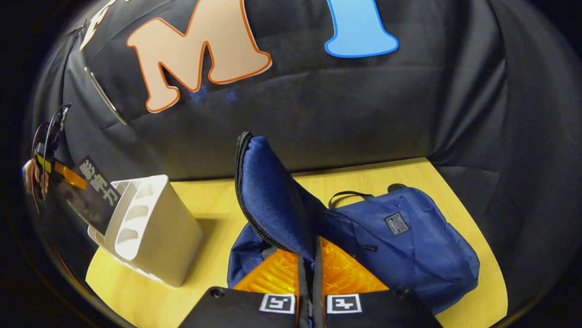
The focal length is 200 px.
- the bookshelf at <159, 233> camera depth: 288 millimeters
- depth to the surface at <265, 69>: 366 millimeters
- the yellow wooden table at <211, 202> depth: 545 millimeters
- the surface at <358, 272> camera depth: 89 millimeters
- closest between the surface at <189, 156> and the surface at <233, 65>: the surface at <233, 65>
- front-most of the surface at <329, 18>, the surface at <312, 151>: the surface at <329, 18>
- distance camera to the surface at <456, 113>: 352 millimeters
